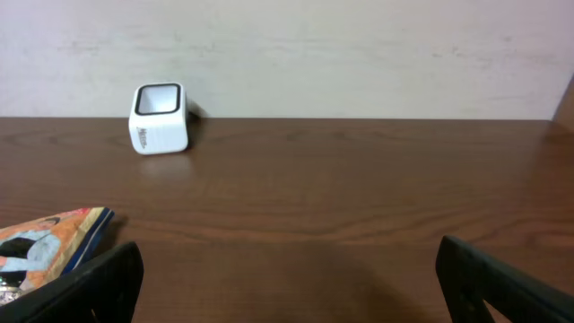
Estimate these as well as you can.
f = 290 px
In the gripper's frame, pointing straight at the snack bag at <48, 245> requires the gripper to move down.
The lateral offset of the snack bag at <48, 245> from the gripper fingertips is 0.203 meters to the left.
